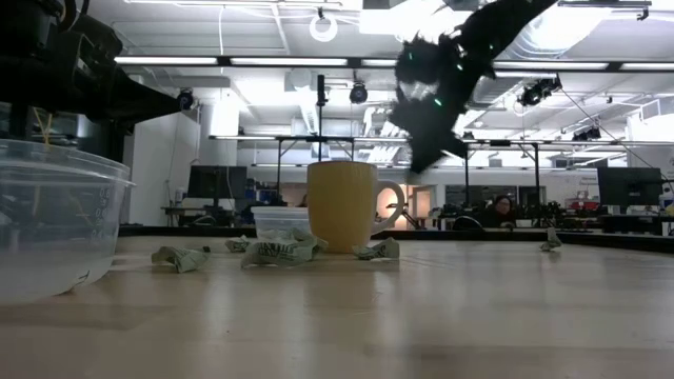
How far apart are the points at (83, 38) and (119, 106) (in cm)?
7.5
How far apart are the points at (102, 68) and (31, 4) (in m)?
0.11
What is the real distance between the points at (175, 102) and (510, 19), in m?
0.47
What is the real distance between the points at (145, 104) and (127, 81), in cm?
3.1
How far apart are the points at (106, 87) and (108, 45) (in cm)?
8.5
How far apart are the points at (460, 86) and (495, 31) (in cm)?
8.7
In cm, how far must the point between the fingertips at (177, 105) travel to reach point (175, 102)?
1.1
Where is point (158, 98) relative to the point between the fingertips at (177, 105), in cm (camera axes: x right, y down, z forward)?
-1.4, -0.4, -1.9
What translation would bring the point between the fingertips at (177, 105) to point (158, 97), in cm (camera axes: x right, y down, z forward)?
-1.4, -0.5, -1.9
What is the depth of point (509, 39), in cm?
52.3
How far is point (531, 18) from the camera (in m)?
0.51
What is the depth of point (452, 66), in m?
0.53
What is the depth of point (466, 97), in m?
0.53
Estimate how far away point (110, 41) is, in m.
0.42
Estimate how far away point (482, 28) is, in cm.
49.8
